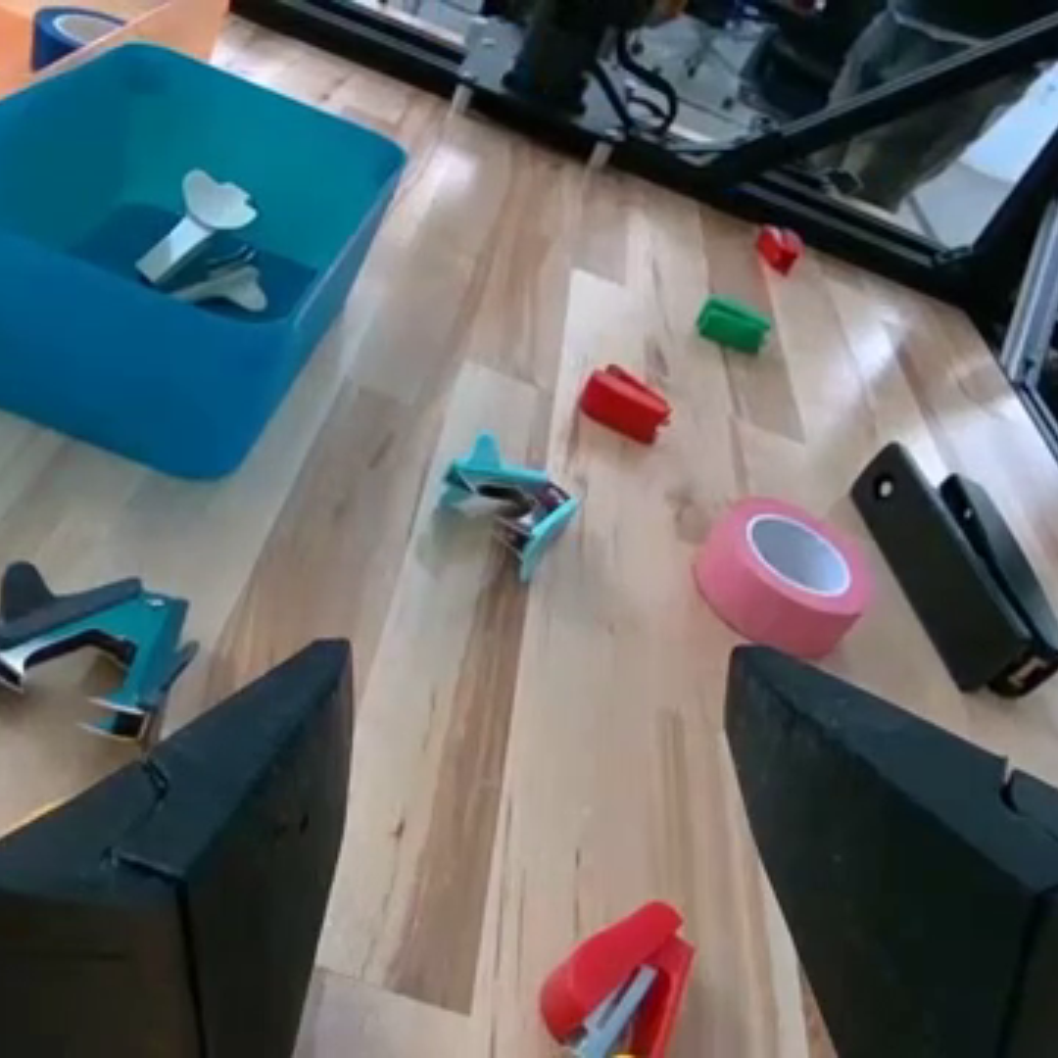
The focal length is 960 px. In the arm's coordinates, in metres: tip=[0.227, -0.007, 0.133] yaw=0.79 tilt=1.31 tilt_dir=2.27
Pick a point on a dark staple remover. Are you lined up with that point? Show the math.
Dark staple remover: at (116, 618)
Where the gripper would land if it went straight down: below the picture
Offset right in the picture ~ -0.067 m
Offset up in the picture ~ 0.107 m
Picture right, in the arm's axes = (cos(yaw), sin(yaw)) = (cos(0.79), sin(0.79)) = (0.704, 0.710)
Picture up, in the arm's axes = (-sin(yaw), cos(yaw)) = (-0.710, 0.704)
Move = offset right * picture right + offset up * picture up = -0.067 * (0.704, 0.710) + 0.107 * (-0.710, 0.704) = (-0.123, 0.028) m
Target = tip + move = (0.227, -0.007) + (-0.123, 0.028) = (0.104, 0.021) m
Distance to move = sqrt((-0.123)**2 + 0.028**2) = 0.126 m
Lined up (within 0.02 m)? 0.126 >= 0.02, so no
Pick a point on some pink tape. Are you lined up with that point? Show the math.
Pink tape: at (783, 577)
Where the gripper would land if it went straight down: below the picture
Offset right in the picture ~ 0.142 m
Offset up in the picture ~ 0.190 m
Picture right, in the arm's axes = (cos(yaw), sin(yaw)) = (cos(0.79), sin(0.79)) = (0.704, 0.710)
Picture up, in the arm's axes = (-sin(yaw), cos(yaw)) = (-0.710, 0.704)
Move = offset right * picture right + offset up * picture up = 0.142 * (0.704, 0.710) + 0.190 * (-0.710, 0.704) = (-0.035, 0.235) m
Target = tip + move = (0.227, -0.007) + (-0.035, 0.235) = (0.192, 0.228) m
Distance to move = sqrt((-0.035)**2 + 0.235**2) = 0.238 m
Lined up (within 0.02 m)? 0.238 >= 0.02, so no
